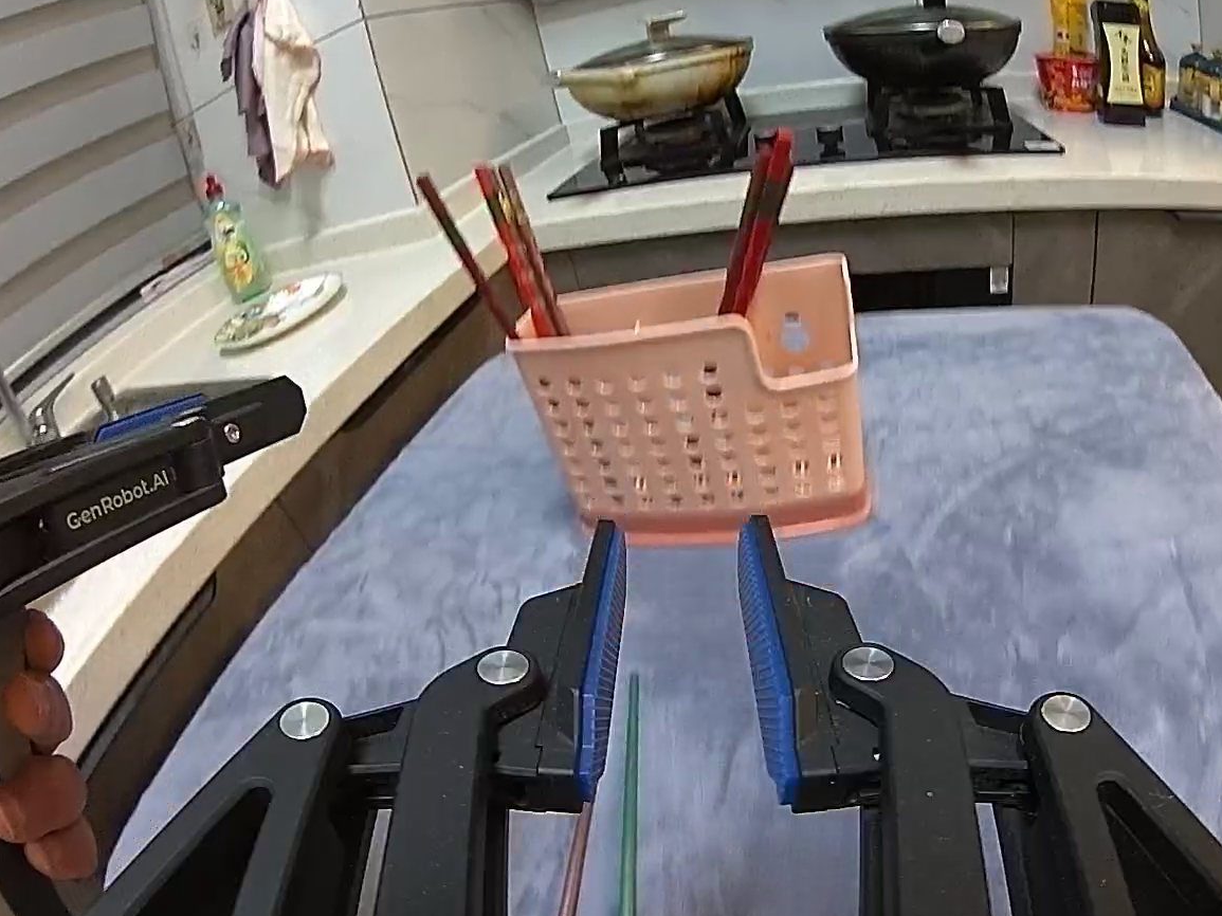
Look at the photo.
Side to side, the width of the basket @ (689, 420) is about 17.8 cm.
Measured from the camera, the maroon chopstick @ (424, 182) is 31.0 cm away.
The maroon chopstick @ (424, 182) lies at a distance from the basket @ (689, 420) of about 19.0 cm.
